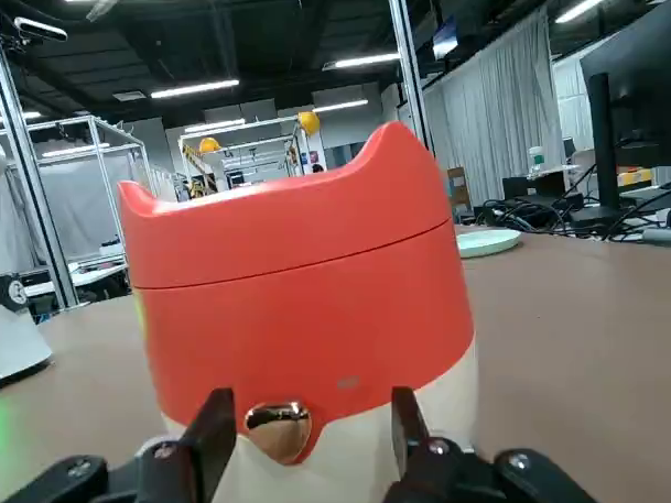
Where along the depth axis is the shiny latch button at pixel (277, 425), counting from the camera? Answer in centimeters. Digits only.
16.0
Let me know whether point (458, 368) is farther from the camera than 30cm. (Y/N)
N
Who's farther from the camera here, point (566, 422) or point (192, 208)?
point (566, 422)
